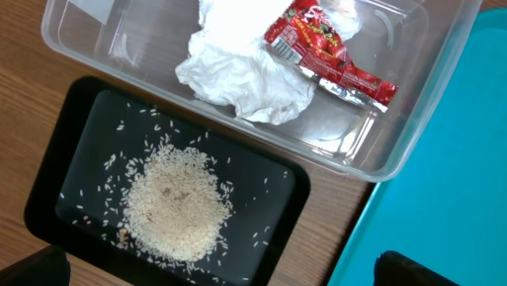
**Question:** Checking alignment with the red wrapper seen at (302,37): does the arm go left or right?
**Answer:** right

**Question:** Project the fingertip-to-red wrapper vector onto the approach axis: how long is it?
**Answer:** about 0.26 meters

**Question:** What's the image-vertical offset of the red wrapper from the gripper's line in the wrist camera?
**Answer:** 0.03 meters up

